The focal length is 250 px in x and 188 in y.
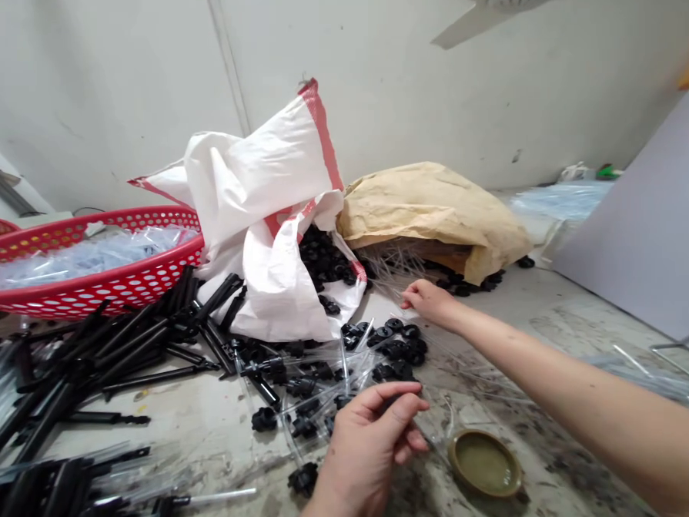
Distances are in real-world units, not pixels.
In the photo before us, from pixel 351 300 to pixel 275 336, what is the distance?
0.496ft

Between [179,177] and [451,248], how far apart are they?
589mm

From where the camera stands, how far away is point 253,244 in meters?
0.366

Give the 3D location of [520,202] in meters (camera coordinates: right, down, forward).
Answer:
(0.709, -0.297, 1.056)

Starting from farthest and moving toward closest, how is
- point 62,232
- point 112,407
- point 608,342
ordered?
point 62,232, point 608,342, point 112,407

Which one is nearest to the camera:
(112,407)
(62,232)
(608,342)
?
(112,407)

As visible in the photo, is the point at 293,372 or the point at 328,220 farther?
the point at 328,220

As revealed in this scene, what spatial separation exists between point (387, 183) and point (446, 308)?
1.412ft

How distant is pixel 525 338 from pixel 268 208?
0.391 meters

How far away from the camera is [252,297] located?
298 mm

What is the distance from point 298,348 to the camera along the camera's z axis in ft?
1.030

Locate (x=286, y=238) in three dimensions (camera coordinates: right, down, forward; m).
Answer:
(-0.072, -0.032, 0.303)

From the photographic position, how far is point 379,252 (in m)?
0.556

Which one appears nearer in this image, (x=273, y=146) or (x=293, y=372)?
(x=293, y=372)

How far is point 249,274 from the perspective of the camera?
31.7 centimetres

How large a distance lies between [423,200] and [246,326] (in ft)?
1.584

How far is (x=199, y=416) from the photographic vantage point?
27.2cm

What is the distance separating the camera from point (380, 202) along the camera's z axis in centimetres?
50.0

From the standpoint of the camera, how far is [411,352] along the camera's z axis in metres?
0.352

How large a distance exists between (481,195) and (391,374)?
0.561 m

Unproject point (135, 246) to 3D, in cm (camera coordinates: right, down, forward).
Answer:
(-46.0, -3.5, 51.3)

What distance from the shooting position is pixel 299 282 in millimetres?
274

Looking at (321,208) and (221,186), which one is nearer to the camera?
(221,186)
